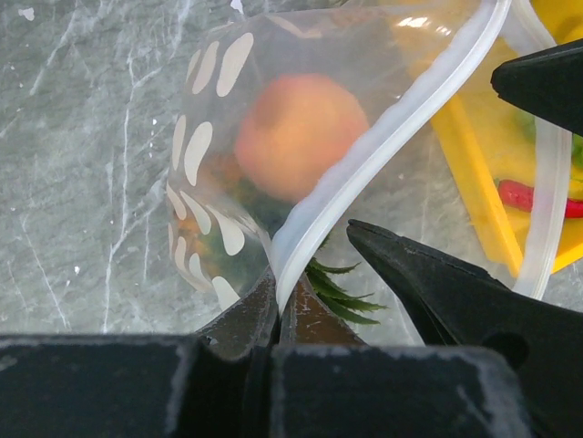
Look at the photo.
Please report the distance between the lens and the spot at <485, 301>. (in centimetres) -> 7.3
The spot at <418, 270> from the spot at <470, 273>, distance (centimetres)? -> 1.4
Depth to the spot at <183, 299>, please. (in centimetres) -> 35.3
